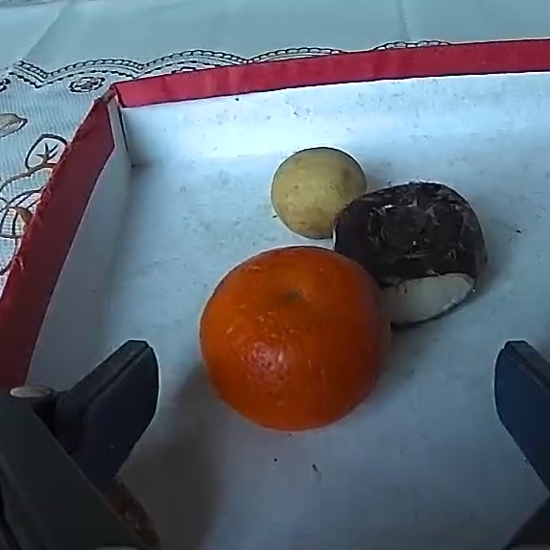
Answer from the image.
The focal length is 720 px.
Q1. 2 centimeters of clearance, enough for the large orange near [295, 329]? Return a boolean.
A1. false

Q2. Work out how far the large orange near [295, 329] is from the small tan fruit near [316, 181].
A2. Estimated: 66 millimeters.

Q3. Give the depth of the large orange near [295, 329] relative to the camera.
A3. It's about 150 millimeters away.

